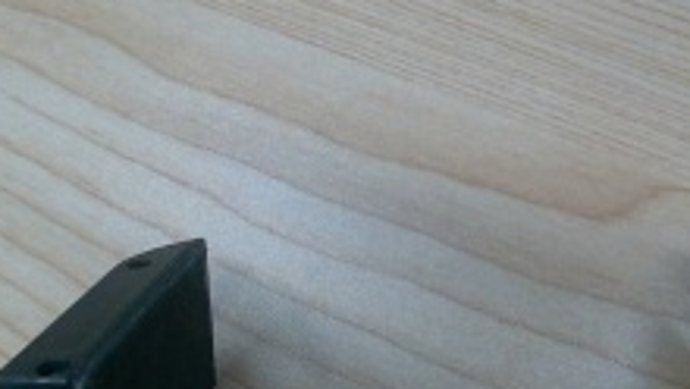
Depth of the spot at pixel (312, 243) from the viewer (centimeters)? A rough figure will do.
around 12 centimeters
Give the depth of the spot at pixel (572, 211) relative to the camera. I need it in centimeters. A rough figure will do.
around 12 centimeters
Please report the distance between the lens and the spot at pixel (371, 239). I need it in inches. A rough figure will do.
around 5 inches
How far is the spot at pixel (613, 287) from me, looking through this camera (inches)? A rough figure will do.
around 4 inches
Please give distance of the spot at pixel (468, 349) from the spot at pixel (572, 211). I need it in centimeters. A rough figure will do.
around 3 centimeters
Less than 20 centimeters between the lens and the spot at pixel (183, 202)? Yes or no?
yes
